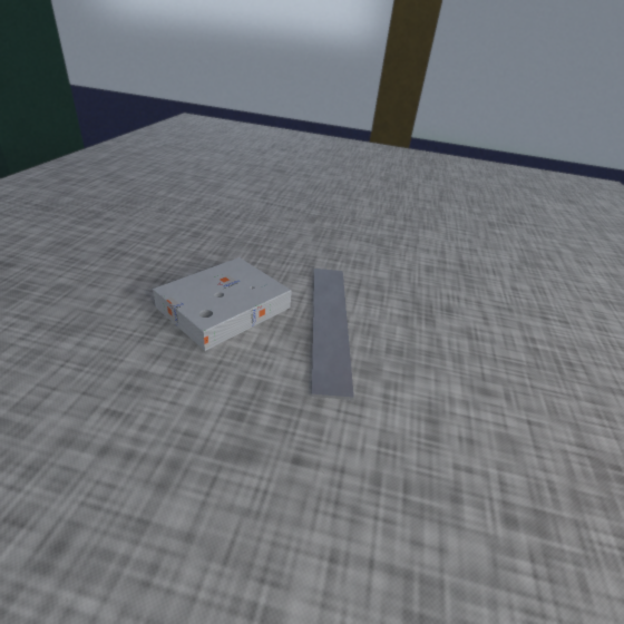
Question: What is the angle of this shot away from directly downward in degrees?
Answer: 54°.

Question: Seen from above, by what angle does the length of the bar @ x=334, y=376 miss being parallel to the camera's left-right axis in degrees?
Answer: 89°.

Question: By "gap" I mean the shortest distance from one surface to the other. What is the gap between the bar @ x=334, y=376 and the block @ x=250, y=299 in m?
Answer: 0.022 m.

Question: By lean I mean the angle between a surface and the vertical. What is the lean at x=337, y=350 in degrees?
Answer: 90°.

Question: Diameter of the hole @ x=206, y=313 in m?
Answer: 0.011 m.

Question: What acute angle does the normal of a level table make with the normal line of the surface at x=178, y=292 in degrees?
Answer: 0°.

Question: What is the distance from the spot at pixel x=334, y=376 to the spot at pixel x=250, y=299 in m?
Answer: 0.102 m.

